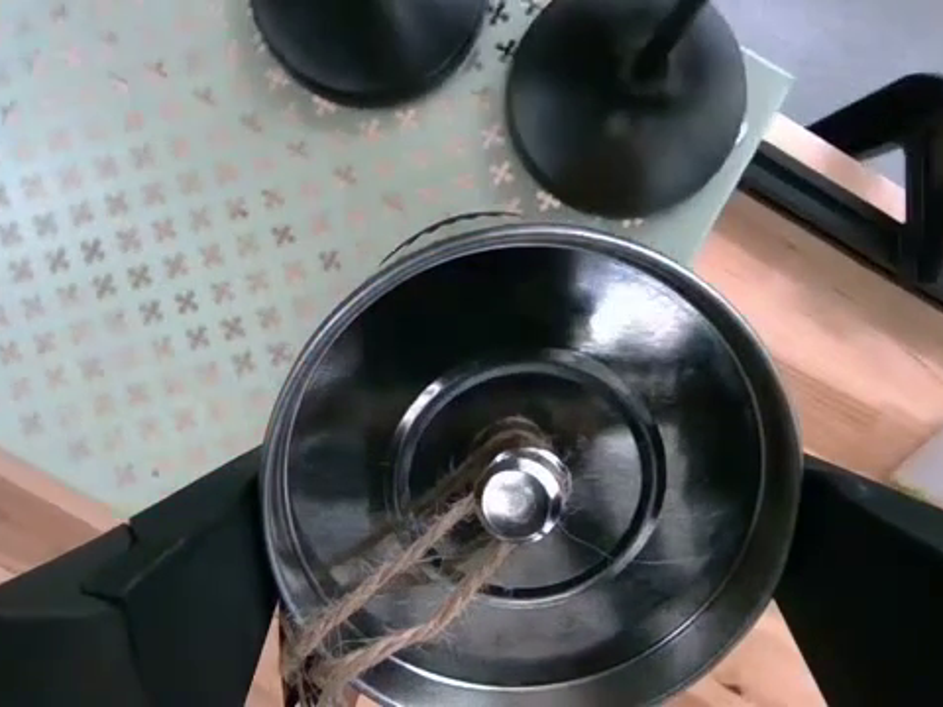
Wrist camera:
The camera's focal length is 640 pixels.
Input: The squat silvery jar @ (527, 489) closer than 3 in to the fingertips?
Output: yes
